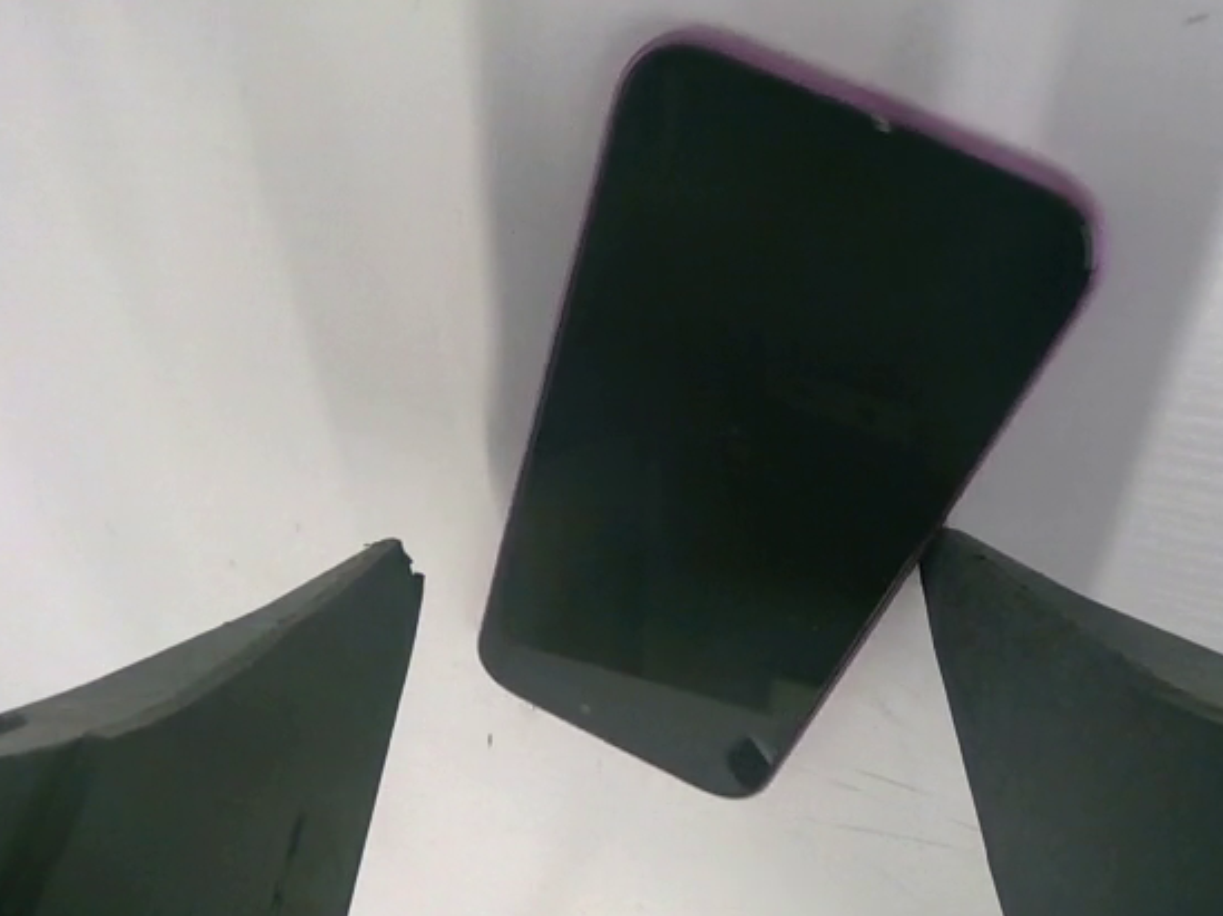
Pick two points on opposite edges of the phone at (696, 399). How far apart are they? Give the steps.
Real span ~ 7.1 cm
Opposite edges: (555, 338), (947, 509)
Span in the image = sqrt((947 - 555)**2 + (509 - 338)**2) = 428 px
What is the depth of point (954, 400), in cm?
13.1
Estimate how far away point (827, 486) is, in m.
0.145
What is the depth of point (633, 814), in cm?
22.7
